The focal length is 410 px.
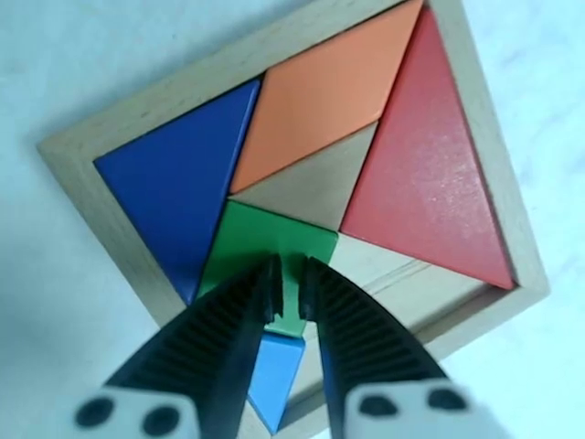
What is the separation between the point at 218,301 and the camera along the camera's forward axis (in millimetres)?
104

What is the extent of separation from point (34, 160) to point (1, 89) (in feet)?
0.065

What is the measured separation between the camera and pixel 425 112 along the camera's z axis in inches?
4.88

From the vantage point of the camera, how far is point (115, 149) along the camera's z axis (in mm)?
108

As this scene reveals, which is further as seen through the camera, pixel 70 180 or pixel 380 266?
pixel 380 266

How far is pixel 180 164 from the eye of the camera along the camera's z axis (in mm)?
112

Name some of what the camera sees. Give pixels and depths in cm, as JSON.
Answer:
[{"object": "square wooden tray", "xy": [137, 123], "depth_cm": 10.8}, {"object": "dark blue triangle", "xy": [178, 192], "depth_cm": 11.3}, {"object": "tan triangle", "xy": [311, 187], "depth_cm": 12.1}, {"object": "green square", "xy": [274, 238], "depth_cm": 12.1}, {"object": "red triangle", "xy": [430, 183], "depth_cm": 13.0}, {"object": "orange parallelogram", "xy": [329, 87], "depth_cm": 11.6}]

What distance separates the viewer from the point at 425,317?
0.148m

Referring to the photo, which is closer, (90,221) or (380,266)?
(90,221)

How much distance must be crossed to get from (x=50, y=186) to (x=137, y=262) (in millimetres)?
32

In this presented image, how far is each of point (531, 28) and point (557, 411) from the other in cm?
15.5

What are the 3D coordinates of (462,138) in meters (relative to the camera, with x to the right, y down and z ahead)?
(0.050, -0.025, 0.129)

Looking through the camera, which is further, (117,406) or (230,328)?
(230,328)

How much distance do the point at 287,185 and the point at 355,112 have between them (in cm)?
2.9

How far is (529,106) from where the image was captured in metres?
0.142

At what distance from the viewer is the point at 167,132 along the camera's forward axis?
109 millimetres

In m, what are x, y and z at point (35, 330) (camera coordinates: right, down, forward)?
(-0.079, 0.033, 0.122)

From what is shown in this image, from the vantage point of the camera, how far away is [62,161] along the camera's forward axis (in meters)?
0.106
